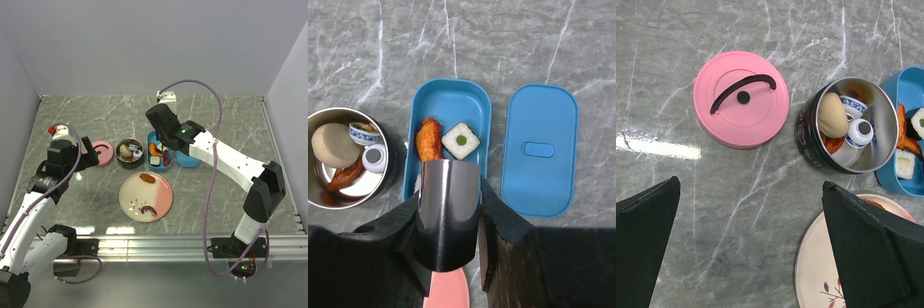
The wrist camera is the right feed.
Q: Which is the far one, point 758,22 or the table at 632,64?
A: Point 758,22 is farther.
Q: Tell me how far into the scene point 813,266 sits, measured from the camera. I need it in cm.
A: 32.5 cm, roughly.
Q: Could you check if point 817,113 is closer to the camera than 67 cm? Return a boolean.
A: true
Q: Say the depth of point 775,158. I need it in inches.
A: About 13.2 in from the camera.
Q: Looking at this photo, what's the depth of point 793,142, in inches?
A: Point 793,142 sits about 13.6 in away.
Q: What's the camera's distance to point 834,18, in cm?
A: About 39.1 cm.
